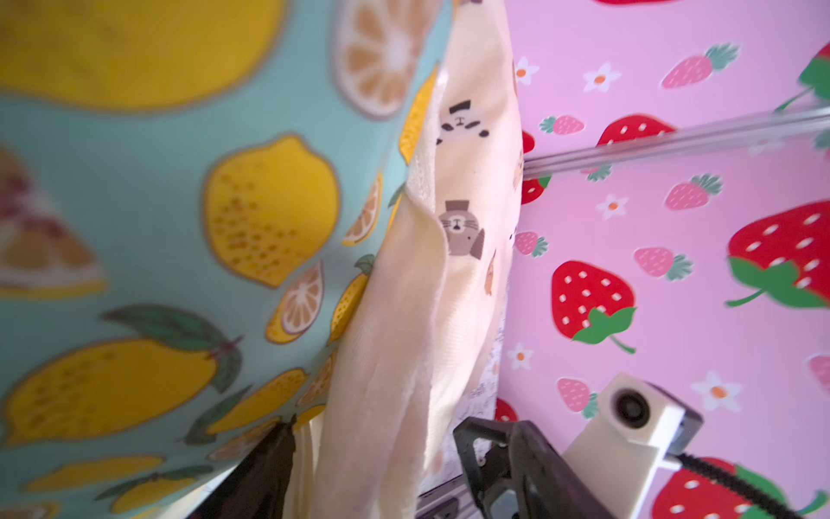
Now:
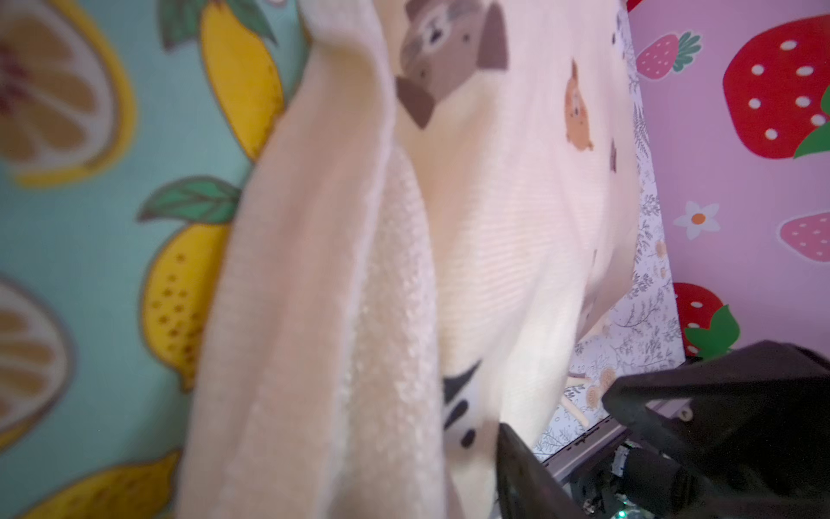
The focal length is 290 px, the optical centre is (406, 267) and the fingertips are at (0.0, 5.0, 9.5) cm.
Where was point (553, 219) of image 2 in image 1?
[472, 328]
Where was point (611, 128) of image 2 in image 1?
[499, 285]
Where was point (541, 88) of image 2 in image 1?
[484, 265]
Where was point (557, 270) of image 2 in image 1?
[467, 358]
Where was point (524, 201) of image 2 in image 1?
[467, 316]
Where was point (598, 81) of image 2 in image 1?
[500, 259]
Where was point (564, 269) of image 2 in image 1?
[469, 359]
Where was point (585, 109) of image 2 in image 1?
[493, 273]
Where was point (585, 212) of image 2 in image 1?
[482, 327]
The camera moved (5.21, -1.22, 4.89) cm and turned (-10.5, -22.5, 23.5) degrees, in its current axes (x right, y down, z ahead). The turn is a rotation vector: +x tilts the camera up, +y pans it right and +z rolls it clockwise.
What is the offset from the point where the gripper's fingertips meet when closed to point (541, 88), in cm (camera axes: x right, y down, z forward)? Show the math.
Same point in image 1: (484, 265)
Lens distortion: small
Corrected for the turn = (484, 265) rotated by (10.5, 22.5, -23.5) degrees = (608, 139)
Shift in x = 608 - 541 = 67 px
Pixels from centre = 608 - 406 = 202 px
Depth = (focal length × move right - pixels from centre × move ahead) / shift = (290 × 5.21 - 202 × 4.89) / 67 = (1510.9 - 987.78) / 67 = 523.12 / 67 = 7.8 cm
Right of the camera ≈ 3.6 cm
Down from the camera ≈ -4.5 cm
From the fingertips = (right, down, depth) - fingertips = (3.6, -4.5, 7.8) - (0.0, 5.0, 9.5) = (3.6, -9.5, -1.7) cm
Is that point where the fingertips would close? no
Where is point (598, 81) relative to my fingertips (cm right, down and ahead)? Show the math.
Same point in image 1: (500, 259)
Lens distortion: small, but non-square pixels can throw off triangulation
Depth ≈ 14.3 cm
Right of the camera ≈ 9.5 cm
Down from the camera ≈ -8.6 cm
From the fingertips = (right, down, depth) - fingertips = (9.5, -8.6, 14.3) - (0.0, 5.0, 9.5) = (9.5, -13.6, 4.8) cm
Is that point where the fingertips would close? no
